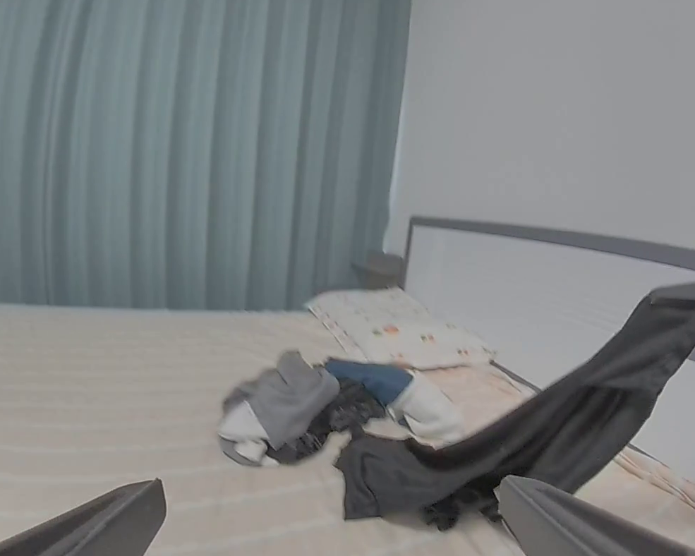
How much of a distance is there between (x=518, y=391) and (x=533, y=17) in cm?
115.7

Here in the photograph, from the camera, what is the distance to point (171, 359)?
2.999ft

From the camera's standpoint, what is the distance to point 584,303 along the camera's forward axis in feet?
2.63

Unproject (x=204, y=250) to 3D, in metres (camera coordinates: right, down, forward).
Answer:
(-0.679, -0.139, 1.670)

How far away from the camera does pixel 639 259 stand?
0.67 m

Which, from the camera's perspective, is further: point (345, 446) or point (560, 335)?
point (560, 335)

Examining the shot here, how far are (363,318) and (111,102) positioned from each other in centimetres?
148.1

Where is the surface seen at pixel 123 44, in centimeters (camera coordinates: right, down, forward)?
(-101.3, -110.2, 136.9)

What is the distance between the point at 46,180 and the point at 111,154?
13.03 inches

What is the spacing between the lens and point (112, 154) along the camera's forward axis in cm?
145.3

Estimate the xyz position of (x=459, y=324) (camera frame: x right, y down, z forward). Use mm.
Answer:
(398, 160, 1267)

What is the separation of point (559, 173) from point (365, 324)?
71.4cm

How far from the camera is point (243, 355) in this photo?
1014mm

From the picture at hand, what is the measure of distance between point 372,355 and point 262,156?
1.16 m

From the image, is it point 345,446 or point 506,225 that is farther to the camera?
point 506,225

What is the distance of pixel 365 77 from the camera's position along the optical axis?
5.882 feet

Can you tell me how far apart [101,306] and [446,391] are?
5.189 ft

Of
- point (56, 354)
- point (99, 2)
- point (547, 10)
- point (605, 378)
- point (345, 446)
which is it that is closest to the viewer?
point (605, 378)

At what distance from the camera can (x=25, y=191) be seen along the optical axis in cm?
132.1

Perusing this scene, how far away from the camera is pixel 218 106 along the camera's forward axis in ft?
5.17

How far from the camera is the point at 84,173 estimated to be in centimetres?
141.9

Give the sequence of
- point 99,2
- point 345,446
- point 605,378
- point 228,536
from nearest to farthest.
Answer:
point 605,378
point 228,536
point 345,446
point 99,2
